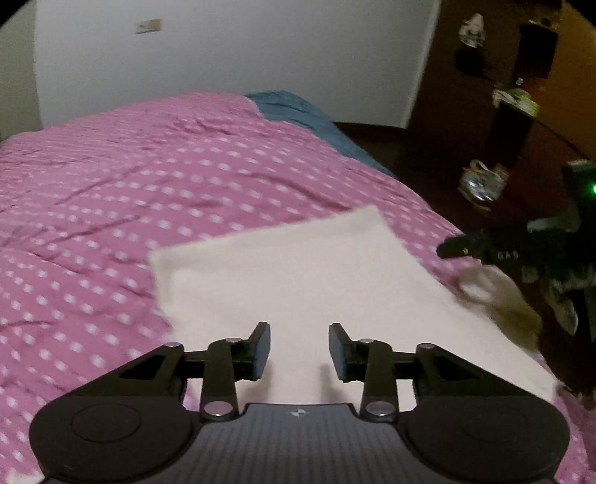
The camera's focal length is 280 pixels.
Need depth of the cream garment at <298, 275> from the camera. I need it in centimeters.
26 cm
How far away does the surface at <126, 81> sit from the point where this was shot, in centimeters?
131 cm
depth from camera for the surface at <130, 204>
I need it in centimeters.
27 cm
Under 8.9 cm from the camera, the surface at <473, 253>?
No
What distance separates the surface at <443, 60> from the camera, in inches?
70 in
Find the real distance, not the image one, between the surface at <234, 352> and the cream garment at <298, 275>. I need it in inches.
6 in
